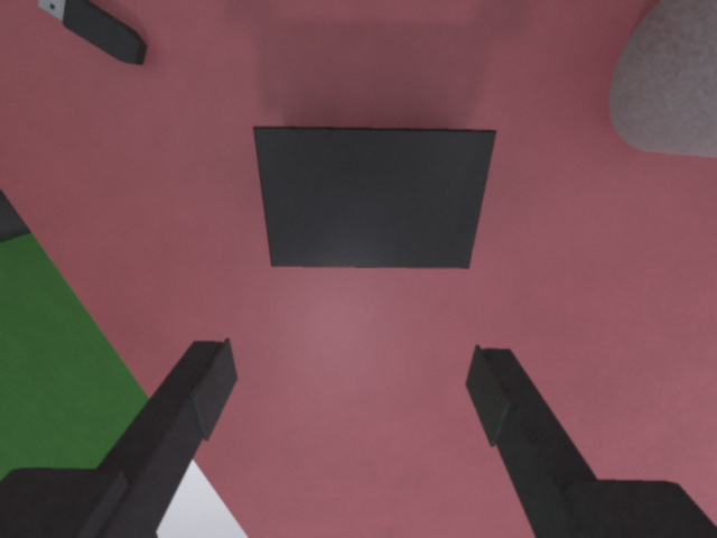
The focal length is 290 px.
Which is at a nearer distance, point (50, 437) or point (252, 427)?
point (252, 427)

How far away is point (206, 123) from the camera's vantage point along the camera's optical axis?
0.520 feet

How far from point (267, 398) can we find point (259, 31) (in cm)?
25.2

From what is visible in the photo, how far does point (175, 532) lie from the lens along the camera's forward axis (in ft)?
6.329

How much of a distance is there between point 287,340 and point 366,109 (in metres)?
0.166

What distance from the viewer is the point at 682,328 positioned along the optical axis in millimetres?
220

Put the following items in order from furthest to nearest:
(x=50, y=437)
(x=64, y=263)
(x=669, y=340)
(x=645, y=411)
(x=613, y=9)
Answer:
1. (x=50, y=437)
2. (x=645, y=411)
3. (x=669, y=340)
4. (x=64, y=263)
5. (x=613, y=9)

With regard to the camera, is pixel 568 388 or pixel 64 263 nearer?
pixel 64 263

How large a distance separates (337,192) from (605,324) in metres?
0.227

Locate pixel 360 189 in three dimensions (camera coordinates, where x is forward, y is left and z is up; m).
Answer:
(0.122, -0.001, 0.033)

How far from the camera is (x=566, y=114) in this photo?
6.19 inches

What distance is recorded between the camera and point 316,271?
19.8cm

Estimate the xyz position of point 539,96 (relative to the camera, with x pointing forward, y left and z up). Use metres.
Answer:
(0.154, -0.095, 0.090)

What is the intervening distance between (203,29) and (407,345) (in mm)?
224

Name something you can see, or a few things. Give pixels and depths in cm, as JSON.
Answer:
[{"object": "USB stick", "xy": [99, 28], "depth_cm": 13.3}, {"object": "box", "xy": [372, 195], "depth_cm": 12.3}]

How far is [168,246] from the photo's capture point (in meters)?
0.190

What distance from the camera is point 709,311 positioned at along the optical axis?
21.3 cm

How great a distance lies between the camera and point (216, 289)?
20.4 cm
